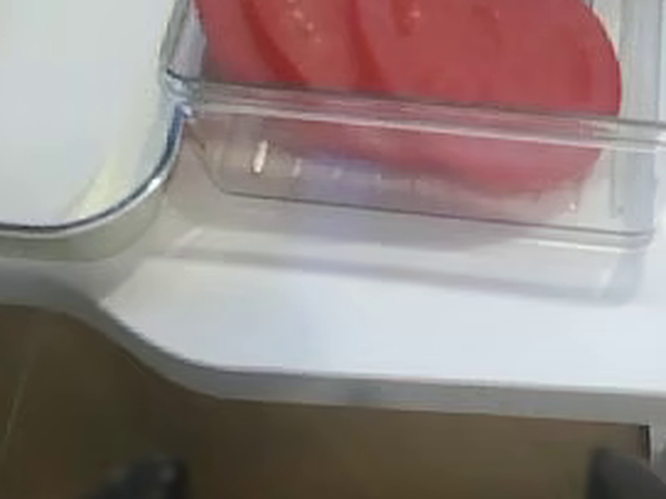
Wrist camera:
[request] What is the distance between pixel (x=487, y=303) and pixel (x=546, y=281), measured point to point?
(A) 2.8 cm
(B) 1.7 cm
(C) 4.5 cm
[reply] (B) 1.7 cm
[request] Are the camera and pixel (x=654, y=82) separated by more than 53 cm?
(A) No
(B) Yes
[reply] (A) No
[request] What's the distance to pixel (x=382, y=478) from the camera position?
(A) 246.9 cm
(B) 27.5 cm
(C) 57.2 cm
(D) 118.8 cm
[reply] (D) 118.8 cm
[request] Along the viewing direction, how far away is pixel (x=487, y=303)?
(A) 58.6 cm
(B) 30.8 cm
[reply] (B) 30.8 cm
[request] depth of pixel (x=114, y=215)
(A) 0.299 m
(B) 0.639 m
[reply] (A) 0.299 m
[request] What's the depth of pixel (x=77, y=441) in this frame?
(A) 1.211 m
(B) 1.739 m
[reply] (A) 1.211 m
